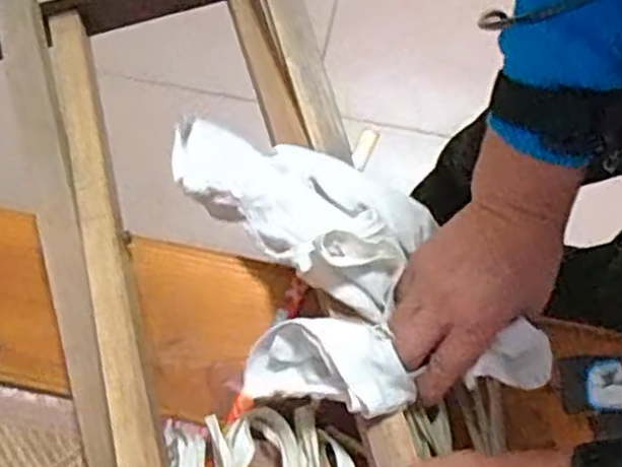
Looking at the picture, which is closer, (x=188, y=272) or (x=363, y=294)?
(x=363, y=294)

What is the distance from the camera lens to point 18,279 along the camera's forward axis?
55.6 centimetres

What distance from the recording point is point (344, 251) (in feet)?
1.55

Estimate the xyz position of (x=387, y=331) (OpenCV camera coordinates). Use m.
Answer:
(0.048, 0.062, 0.476)

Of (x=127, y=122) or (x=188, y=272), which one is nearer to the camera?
(x=188, y=272)

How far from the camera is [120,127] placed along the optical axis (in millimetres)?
1276

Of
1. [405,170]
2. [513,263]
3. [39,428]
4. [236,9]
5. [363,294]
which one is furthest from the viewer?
[405,170]

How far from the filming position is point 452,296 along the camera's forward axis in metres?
0.43

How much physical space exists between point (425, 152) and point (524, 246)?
0.85 m

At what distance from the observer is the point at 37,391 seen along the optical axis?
54.5 centimetres

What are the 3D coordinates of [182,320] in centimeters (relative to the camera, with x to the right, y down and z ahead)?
(-9.5, 6.4, 55.4)

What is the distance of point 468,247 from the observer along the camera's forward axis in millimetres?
437

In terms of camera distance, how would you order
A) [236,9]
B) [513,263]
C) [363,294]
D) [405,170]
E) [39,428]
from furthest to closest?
[405,170] → [236,9] → [39,428] → [363,294] → [513,263]

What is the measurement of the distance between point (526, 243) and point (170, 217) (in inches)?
36.06

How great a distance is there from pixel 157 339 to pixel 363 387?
18.0 centimetres

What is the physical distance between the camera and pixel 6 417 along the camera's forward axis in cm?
54.4

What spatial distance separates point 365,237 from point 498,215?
0.09 meters

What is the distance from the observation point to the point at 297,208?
1.684 ft

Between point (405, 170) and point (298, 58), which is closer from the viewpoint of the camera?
point (298, 58)

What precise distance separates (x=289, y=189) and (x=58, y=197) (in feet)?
0.56

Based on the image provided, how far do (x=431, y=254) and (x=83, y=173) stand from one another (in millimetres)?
267

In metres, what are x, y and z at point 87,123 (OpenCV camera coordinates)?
(-0.172, -0.085, 0.581)

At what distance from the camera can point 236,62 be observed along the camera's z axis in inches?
52.06
